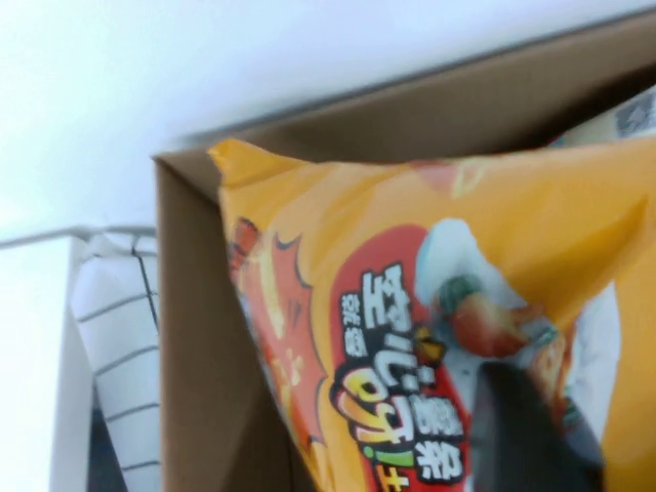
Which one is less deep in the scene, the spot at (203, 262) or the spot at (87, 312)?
the spot at (203, 262)

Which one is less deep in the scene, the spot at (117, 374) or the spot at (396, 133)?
the spot at (396, 133)

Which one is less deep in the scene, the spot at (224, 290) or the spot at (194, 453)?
the spot at (194, 453)

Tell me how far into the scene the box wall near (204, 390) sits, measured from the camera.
29.5cm

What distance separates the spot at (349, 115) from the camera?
30.1cm

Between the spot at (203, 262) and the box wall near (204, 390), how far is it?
6.6cm

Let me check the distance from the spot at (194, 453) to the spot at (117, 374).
18.1cm

